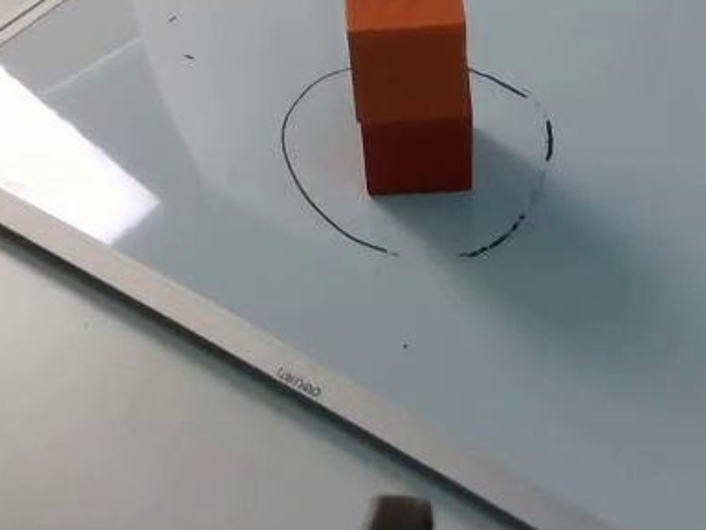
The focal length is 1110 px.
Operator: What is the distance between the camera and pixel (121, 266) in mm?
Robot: 514
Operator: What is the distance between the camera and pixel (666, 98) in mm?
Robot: 560
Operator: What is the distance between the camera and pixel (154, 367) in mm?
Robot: 479
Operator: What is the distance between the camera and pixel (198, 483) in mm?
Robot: 439
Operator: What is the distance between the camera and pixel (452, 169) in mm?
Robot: 512
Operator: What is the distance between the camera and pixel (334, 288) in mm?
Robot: 492
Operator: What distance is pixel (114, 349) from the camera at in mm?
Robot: 487
